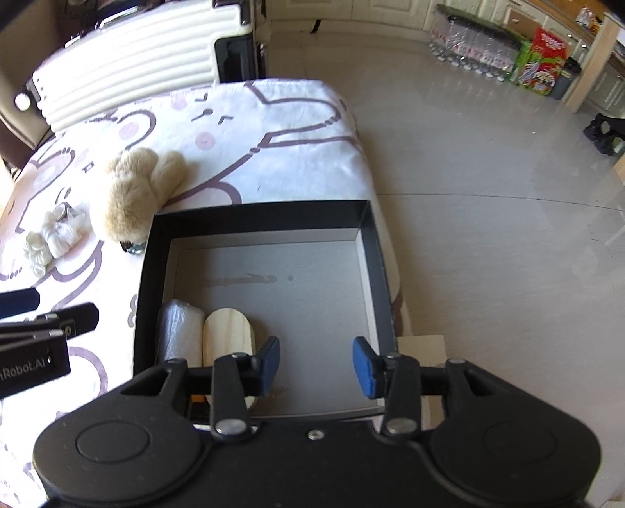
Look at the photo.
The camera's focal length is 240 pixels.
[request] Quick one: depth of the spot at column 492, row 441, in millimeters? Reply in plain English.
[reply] 38 millimeters, roughly.
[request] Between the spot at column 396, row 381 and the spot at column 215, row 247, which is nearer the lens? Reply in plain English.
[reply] The spot at column 396, row 381 is closer.
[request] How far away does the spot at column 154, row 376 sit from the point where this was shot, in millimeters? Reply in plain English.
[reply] 73 millimeters from the camera.
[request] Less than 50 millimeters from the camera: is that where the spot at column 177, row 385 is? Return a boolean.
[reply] false
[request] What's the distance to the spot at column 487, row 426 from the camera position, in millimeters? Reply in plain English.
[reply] Roughly 44 millimeters.
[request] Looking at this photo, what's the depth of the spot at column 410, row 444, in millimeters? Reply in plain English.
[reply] I'd estimate 47 millimeters.
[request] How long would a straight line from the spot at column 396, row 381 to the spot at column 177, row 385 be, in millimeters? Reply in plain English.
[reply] Somewhere around 78 millimeters.
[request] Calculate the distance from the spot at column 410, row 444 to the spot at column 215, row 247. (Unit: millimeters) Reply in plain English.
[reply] Approximately 244 millimeters.
